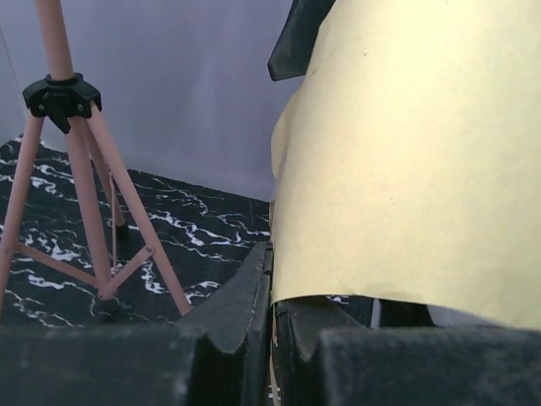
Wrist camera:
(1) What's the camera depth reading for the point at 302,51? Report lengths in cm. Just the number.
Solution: 28.4
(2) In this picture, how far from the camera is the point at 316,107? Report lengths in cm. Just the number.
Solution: 13.0
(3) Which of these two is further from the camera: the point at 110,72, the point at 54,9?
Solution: point at 110,72
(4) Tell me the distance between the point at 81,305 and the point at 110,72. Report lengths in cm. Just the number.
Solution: 40.5
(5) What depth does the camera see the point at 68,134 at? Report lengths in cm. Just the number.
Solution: 39.1
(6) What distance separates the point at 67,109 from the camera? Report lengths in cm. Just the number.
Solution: 37.1
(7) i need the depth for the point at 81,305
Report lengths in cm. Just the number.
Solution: 55.3
